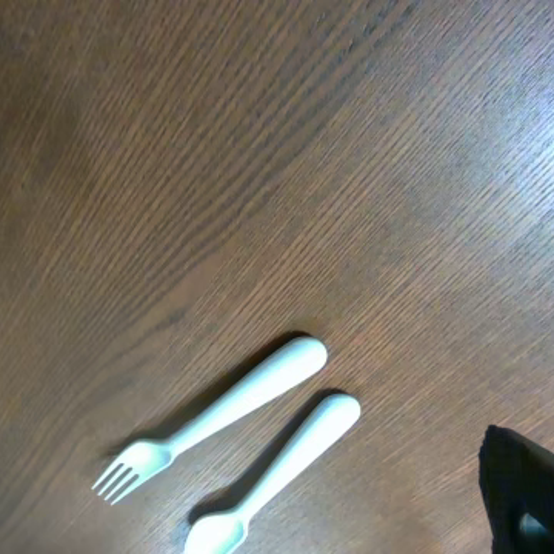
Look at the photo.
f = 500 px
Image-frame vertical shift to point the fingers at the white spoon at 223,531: down
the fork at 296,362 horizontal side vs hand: right
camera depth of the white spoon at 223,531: 30.7 cm
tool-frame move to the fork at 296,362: right by 3.9 cm, down by 7.0 cm, forward by 13.4 cm
